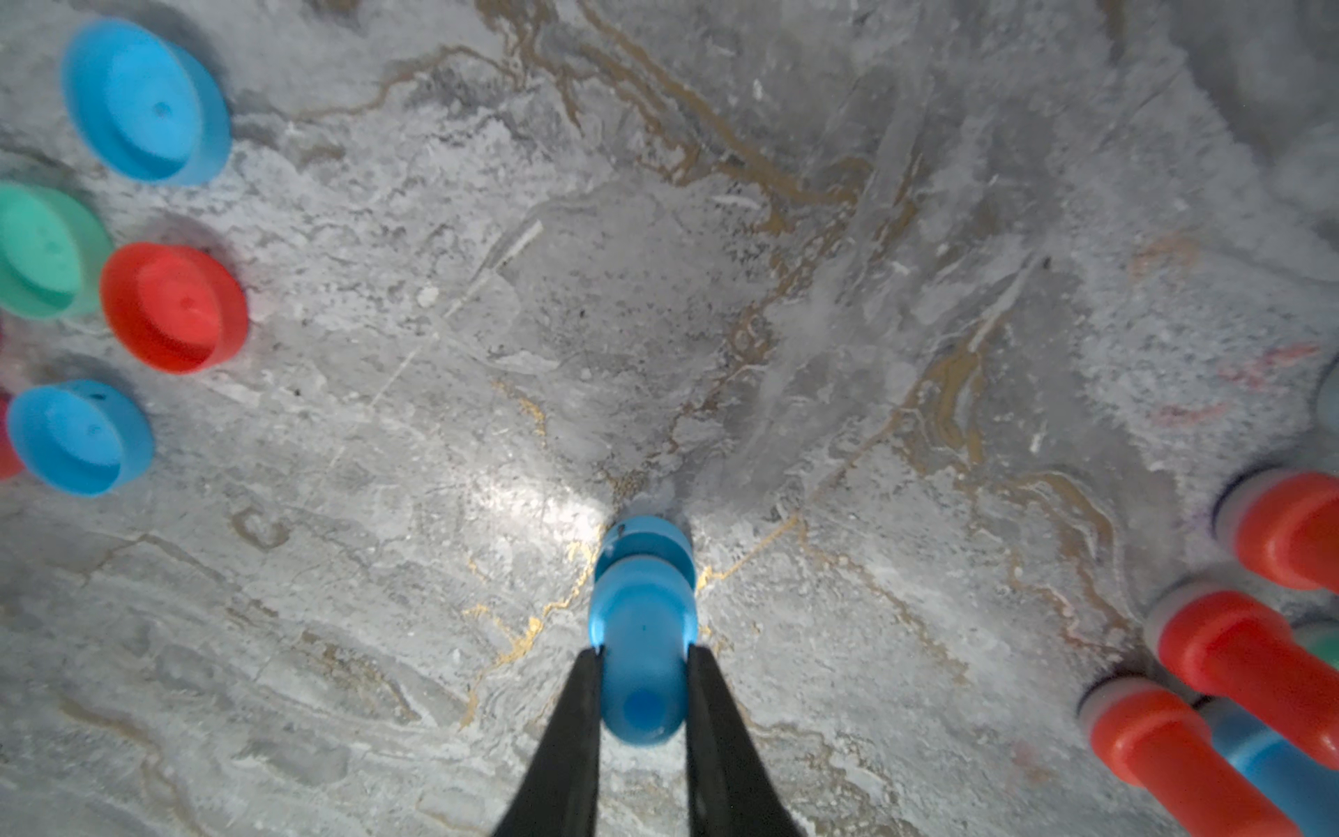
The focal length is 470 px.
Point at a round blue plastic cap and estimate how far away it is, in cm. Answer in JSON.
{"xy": [146, 106], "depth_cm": 9.5}
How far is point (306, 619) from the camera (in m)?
0.13
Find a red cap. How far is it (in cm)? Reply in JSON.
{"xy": [174, 303], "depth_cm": 10.7}
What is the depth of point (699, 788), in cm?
7.6
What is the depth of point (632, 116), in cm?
9.7
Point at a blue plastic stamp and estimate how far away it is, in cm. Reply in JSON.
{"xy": [644, 608], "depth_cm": 9.6}
